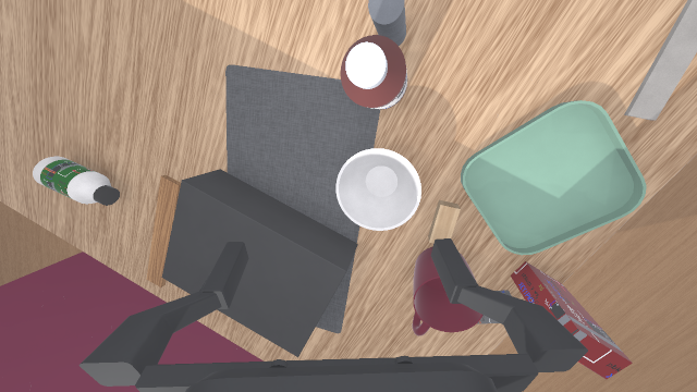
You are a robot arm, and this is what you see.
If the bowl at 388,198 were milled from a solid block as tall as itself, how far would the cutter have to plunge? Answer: 4.4 centimetres
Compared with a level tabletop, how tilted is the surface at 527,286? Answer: 90 degrees
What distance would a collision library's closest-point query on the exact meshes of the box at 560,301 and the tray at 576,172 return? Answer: 1.7 centimetres
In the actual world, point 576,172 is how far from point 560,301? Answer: 13.5 centimetres
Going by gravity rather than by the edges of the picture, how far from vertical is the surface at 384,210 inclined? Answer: 32 degrees
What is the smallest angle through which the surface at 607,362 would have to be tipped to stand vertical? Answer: 90 degrees
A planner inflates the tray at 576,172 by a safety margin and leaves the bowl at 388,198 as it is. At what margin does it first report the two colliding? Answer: 5.5 centimetres
